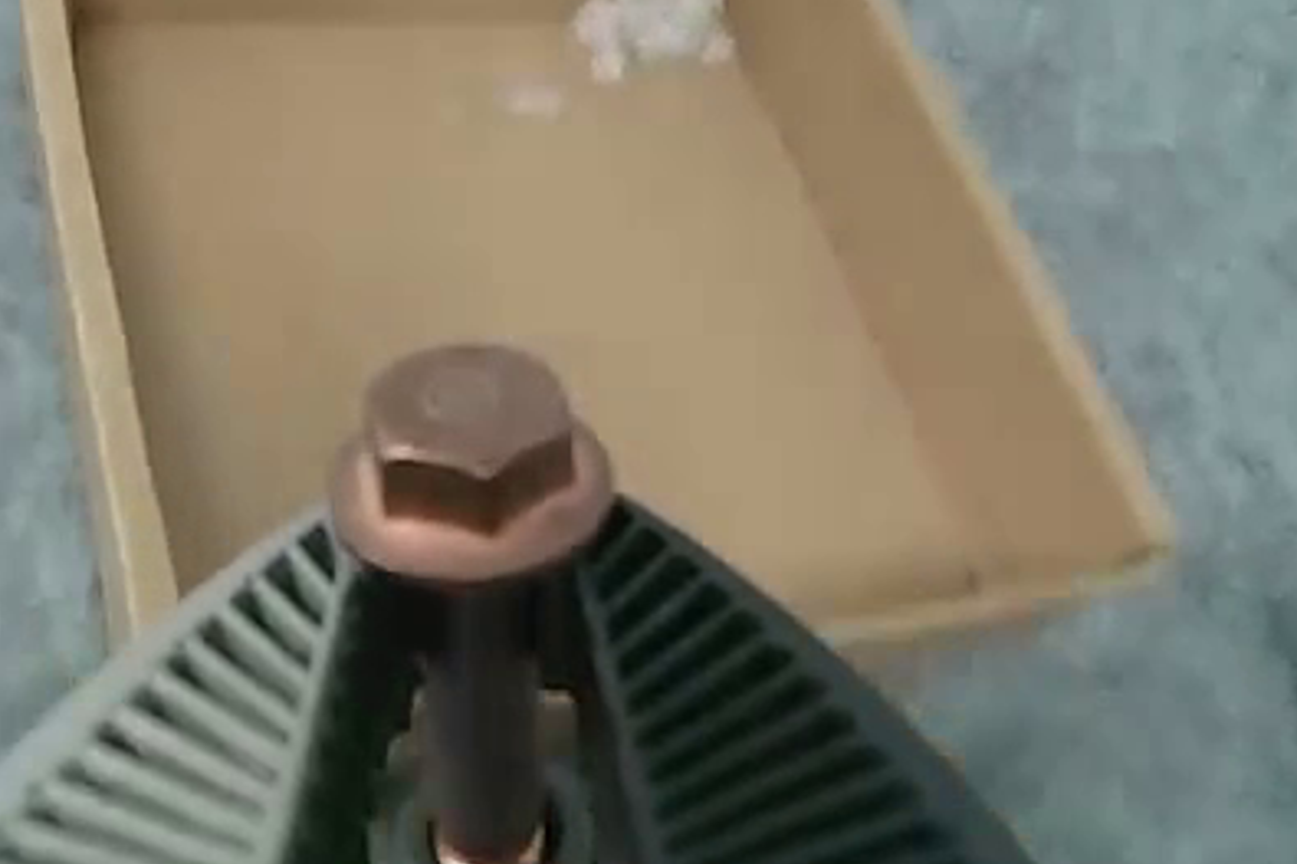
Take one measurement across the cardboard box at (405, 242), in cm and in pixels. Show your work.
Physical size ≈ 15.6 cm
Endpoints: (57, 239), (1025, 248)
Size in pixels = √((1025 − 57)² + (248 − 239)²) = 968 px
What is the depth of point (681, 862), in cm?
8.7
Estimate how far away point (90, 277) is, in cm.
19.5
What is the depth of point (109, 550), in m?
0.186
